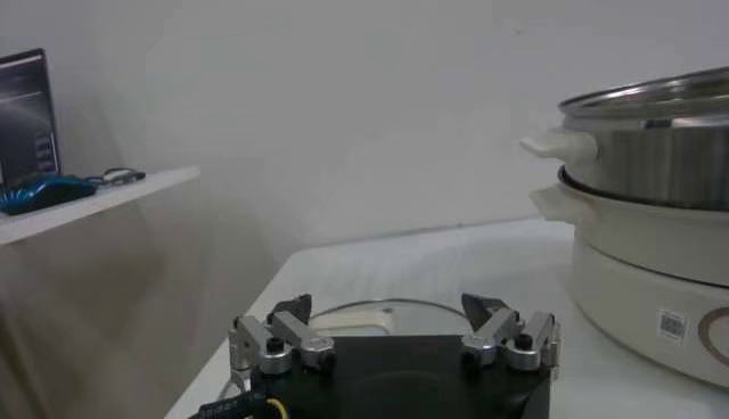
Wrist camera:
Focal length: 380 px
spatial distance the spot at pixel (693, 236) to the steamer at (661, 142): 67 millimeters
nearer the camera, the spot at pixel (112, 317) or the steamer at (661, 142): the steamer at (661, 142)
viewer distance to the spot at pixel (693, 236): 252 millimeters
